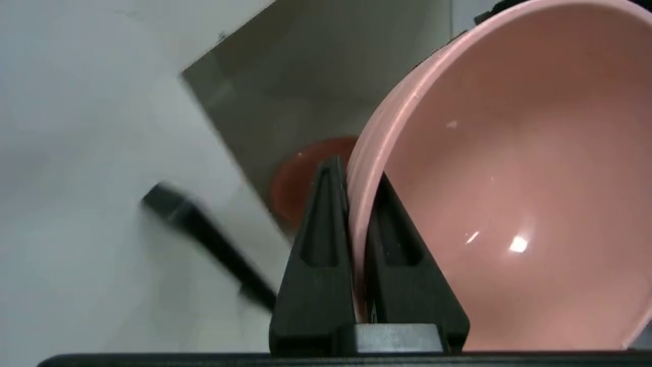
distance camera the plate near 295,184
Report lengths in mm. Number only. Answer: 485
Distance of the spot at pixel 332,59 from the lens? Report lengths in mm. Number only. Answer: 554
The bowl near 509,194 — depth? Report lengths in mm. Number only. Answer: 172
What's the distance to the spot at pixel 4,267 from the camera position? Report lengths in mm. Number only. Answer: 93
